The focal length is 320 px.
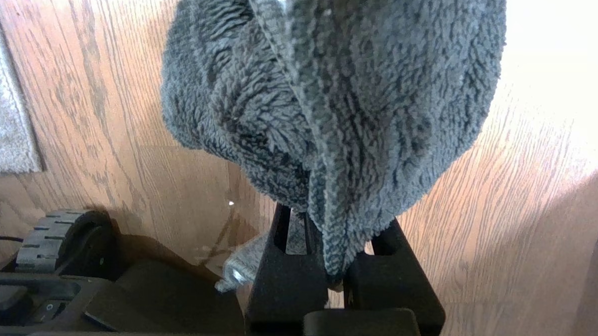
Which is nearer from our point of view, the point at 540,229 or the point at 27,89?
the point at 27,89

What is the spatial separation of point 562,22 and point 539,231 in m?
0.33

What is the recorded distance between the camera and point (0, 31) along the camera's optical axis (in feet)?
1.31

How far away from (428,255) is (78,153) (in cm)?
58.5

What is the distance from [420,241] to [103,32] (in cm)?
56.4

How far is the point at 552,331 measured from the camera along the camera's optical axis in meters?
0.64

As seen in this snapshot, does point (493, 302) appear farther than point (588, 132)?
Yes

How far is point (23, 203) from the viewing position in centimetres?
50.4

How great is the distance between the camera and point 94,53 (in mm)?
416

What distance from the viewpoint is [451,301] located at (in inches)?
23.84

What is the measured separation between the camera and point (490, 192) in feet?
1.68

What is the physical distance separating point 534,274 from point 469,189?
23.6cm

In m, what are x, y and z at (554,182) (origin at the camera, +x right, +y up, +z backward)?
(0.403, -0.024, -0.505)

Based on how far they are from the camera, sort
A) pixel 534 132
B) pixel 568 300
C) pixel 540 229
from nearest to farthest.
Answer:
1. pixel 534 132
2. pixel 540 229
3. pixel 568 300

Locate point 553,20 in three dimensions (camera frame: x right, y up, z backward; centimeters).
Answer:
(33.1, 19.3, -41.2)

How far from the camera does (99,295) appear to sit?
348mm

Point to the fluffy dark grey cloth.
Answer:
(339,94)

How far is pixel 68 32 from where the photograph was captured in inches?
15.91
